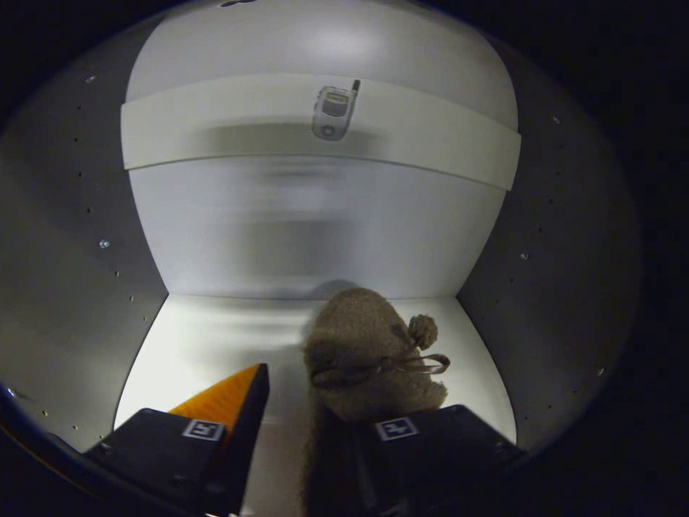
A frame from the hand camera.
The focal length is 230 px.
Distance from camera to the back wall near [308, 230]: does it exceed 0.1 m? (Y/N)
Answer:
Y
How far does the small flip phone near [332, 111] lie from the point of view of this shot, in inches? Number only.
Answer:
5.4
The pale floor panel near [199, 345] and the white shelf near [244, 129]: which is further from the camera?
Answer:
pale floor panel
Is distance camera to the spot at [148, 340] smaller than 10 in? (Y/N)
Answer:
Y
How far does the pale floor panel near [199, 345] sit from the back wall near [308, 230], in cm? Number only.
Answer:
15.4
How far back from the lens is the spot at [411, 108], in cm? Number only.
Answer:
14.1
